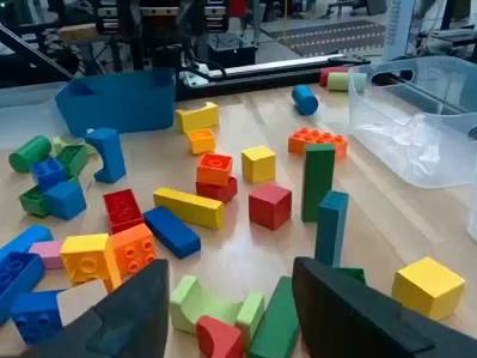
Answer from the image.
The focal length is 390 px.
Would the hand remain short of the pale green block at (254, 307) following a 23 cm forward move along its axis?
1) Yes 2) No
2
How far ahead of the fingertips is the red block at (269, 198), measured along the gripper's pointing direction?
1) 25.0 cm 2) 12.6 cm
1
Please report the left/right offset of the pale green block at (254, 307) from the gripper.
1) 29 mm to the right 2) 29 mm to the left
1
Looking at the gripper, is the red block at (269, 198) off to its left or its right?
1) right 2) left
1
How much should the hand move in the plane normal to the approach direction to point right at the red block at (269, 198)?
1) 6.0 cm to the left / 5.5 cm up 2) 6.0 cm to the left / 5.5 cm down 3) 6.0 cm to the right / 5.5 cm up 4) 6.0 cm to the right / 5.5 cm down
4
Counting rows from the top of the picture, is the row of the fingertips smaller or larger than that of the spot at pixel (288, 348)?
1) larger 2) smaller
2
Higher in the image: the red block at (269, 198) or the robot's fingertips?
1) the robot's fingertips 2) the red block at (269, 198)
2
